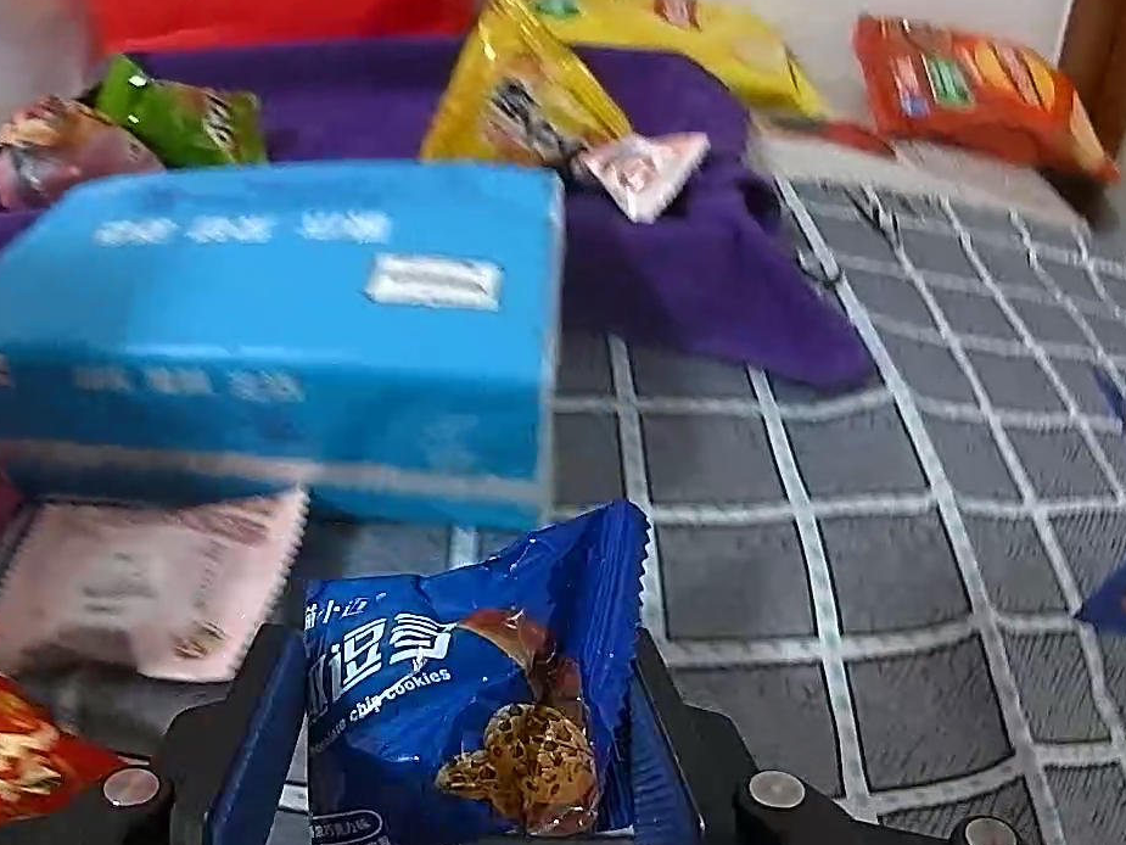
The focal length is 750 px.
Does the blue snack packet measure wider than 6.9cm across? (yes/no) No
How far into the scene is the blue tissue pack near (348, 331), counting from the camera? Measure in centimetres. 14.5
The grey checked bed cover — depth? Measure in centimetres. 16.2
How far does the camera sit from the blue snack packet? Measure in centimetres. 10.4
